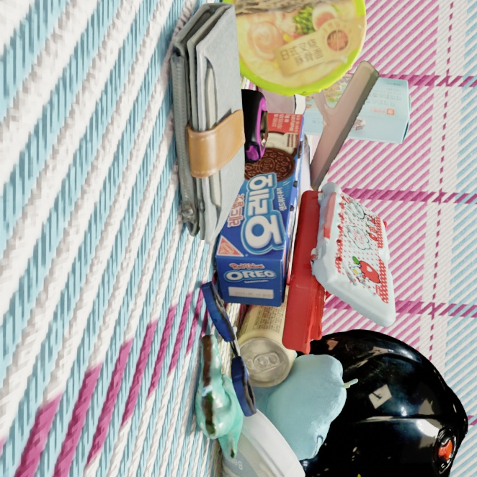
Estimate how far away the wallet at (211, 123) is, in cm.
42.5
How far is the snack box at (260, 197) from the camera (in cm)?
59.9
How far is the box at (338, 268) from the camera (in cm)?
60.9
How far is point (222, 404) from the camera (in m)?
0.484
